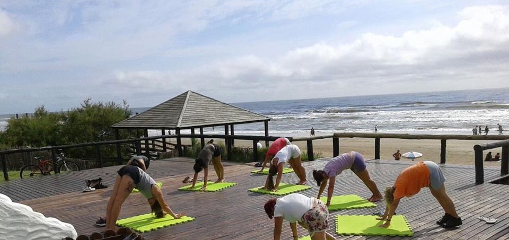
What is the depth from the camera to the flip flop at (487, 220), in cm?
582.0
